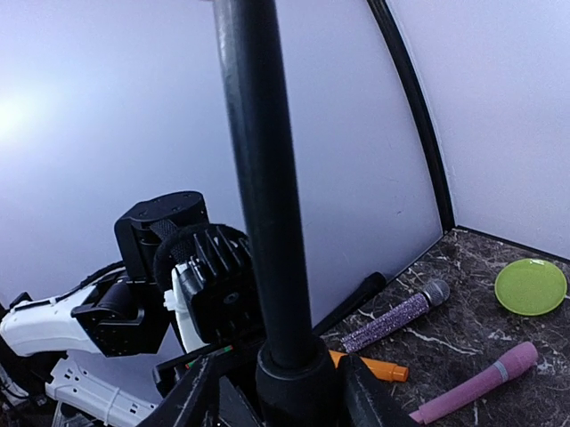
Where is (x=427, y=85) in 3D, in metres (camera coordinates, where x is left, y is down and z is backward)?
(-0.351, -0.300, -0.610)

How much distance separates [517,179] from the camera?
50.3 centimetres

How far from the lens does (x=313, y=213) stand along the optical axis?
0.62 m

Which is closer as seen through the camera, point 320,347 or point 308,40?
point 320,347

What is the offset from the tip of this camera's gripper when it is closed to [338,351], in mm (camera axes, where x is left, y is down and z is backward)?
(-122, 219, -458)

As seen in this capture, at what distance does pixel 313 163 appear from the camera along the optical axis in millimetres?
595

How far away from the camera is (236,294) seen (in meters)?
0.12

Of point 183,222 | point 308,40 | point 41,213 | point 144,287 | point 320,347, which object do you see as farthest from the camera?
point 308,40

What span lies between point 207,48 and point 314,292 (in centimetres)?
53.8

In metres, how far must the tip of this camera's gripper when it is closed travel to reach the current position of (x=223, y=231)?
0.06

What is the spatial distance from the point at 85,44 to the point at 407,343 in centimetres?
78.0

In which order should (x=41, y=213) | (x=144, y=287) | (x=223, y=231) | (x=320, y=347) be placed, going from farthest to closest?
(x=41, y=213) > (x=144, y=287) > (x=223, y=231) > (x=320, y=347)

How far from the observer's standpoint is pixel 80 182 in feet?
1.45

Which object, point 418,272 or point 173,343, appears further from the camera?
point 418,272

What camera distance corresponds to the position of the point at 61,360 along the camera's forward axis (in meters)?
0.32

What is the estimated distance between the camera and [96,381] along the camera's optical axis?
0.33 meters

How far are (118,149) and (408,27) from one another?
2.131 feet

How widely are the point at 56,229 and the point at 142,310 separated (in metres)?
0.35

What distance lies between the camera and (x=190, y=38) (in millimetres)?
459

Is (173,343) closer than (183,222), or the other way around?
(183,222)

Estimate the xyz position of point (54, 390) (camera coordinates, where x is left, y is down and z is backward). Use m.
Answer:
(0.297, 0.236, -0.285)

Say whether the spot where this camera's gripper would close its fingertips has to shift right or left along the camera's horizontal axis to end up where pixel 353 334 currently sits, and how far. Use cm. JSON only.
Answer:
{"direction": "right", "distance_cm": 14.4}

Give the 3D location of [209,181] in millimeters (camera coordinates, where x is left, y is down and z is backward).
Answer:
(117, -58, -525)

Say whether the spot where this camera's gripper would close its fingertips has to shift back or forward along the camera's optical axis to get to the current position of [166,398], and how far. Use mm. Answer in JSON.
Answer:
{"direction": "back", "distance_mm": 30}

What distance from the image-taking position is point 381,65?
0.61m

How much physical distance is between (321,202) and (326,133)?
0.458 ft

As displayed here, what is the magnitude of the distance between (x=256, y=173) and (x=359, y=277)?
0.69 metres
